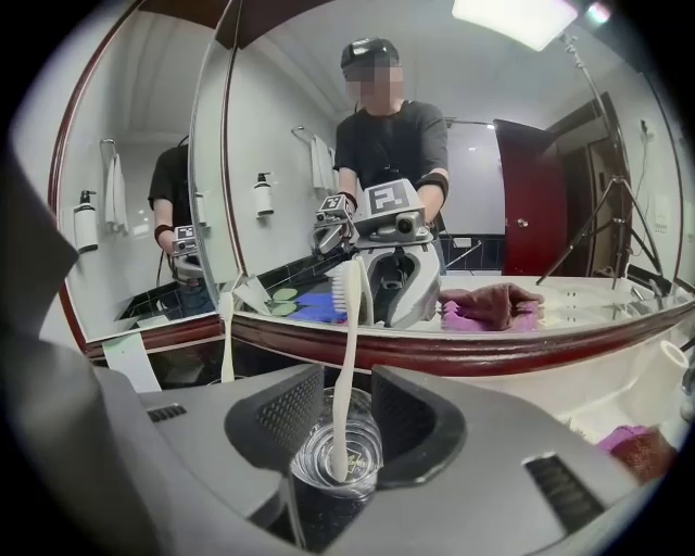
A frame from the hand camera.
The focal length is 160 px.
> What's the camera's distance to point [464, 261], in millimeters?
Roughly 1995 millimeters.
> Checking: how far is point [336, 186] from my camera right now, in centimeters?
Roughly 113.2 centimeters.
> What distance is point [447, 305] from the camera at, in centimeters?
Roughly 22.9 centimeters.
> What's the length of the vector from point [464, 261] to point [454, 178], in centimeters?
Roughly 109.9 centimeters.
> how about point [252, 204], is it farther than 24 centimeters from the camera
Yes.
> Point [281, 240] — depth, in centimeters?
Roughly 72.1 centimeters.
